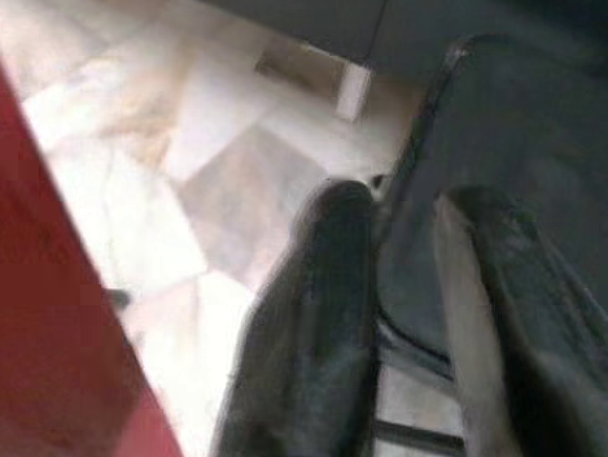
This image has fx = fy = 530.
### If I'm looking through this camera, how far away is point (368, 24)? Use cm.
Close to 66.9 cm.

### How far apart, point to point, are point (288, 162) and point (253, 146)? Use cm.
approx 6.7 cm

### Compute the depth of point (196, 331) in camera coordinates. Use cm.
Estimated at 75.2 cm.

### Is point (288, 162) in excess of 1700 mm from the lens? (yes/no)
no

